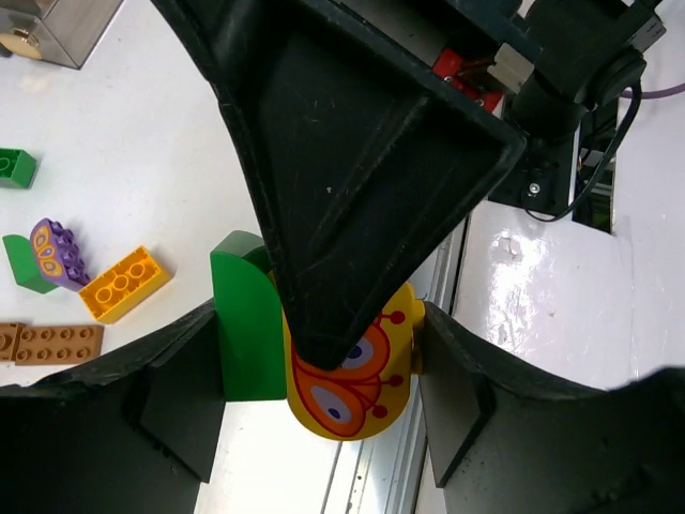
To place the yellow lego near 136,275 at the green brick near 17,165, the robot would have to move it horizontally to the left in the image.
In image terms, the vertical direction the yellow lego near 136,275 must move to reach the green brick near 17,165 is up.
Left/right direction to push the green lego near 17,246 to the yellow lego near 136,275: right.
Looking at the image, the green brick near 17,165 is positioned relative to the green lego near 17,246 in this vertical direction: up.
